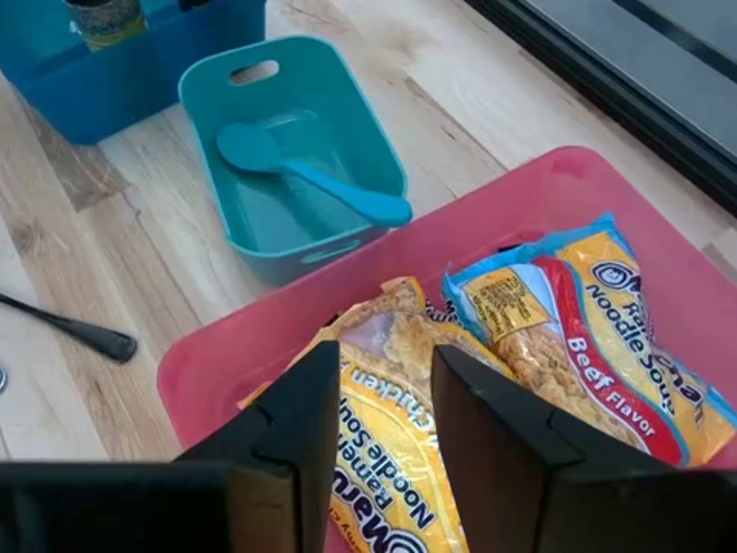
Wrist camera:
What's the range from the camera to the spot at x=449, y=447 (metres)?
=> 0.092 m
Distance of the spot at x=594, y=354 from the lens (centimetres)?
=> 23.9 cm
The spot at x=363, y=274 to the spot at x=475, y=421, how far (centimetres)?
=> 18.1 cm
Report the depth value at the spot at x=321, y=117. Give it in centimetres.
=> 36.0 cm
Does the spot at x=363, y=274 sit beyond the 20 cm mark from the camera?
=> yes
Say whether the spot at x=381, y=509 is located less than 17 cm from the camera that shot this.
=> no
